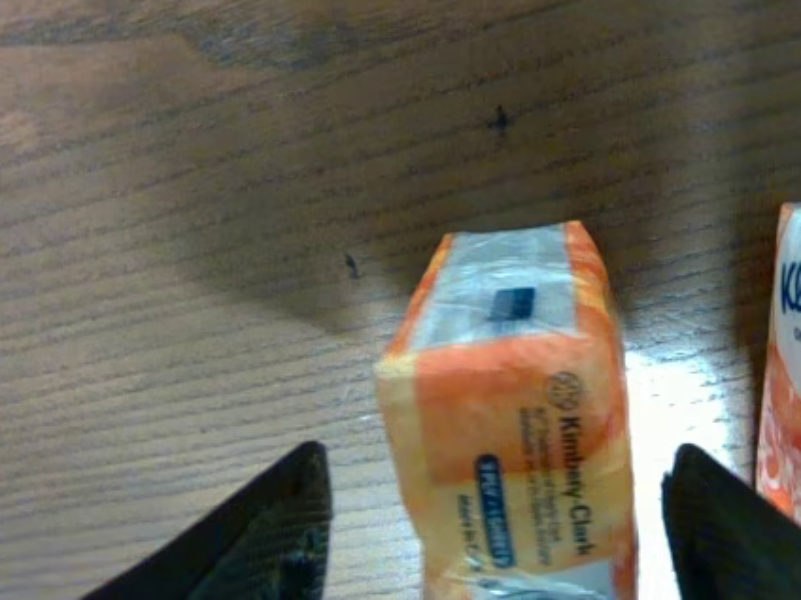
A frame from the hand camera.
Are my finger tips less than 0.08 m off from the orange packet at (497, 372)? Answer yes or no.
Yes
